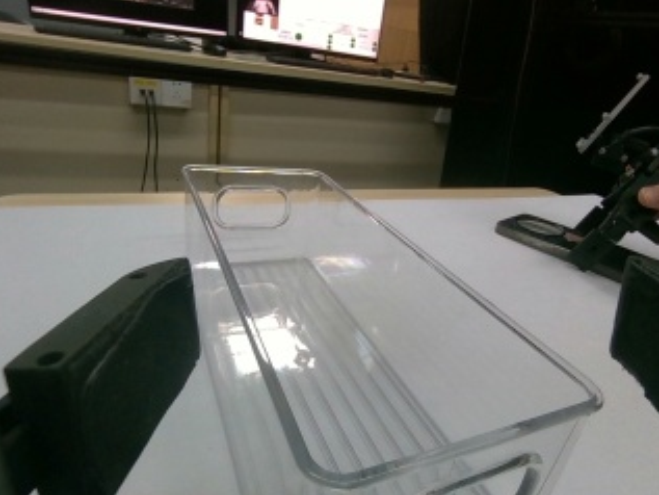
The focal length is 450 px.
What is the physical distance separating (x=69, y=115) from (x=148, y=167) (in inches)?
9.68

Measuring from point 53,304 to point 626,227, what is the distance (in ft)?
1.436

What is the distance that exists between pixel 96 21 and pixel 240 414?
170.6 centimetres

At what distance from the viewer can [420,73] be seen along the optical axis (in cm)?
229.7

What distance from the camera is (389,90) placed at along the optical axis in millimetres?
1312

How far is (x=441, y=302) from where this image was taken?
0.207m

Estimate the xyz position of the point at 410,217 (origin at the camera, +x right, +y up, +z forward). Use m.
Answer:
(0.091, 0.033, 0.497)

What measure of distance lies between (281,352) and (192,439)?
7.1 cm

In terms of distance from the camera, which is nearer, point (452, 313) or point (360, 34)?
point (452, 313)

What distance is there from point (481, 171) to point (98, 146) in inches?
49.13

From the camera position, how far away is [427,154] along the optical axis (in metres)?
1.959

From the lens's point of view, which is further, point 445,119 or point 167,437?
point 445,119

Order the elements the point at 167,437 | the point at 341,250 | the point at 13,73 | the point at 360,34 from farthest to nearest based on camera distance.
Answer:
the point at 360,34 → the point at 13,73 → the point at 341,250 → the point at 167,437

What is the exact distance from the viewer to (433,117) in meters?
1.892

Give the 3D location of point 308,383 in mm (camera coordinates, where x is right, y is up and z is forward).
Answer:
(-10, -70, 232)

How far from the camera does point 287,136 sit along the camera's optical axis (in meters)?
1.632

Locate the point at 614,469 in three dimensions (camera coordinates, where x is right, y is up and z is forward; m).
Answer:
(0.134, -0.104, 0.201)

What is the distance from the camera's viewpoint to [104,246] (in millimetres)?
350

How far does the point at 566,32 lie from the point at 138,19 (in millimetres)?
1444

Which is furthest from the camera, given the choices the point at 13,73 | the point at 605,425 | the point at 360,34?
the point at 360,34

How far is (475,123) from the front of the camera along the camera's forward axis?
4.940 feet

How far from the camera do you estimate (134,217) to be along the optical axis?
1.341 feet

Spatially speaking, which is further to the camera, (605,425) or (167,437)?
(605,425)
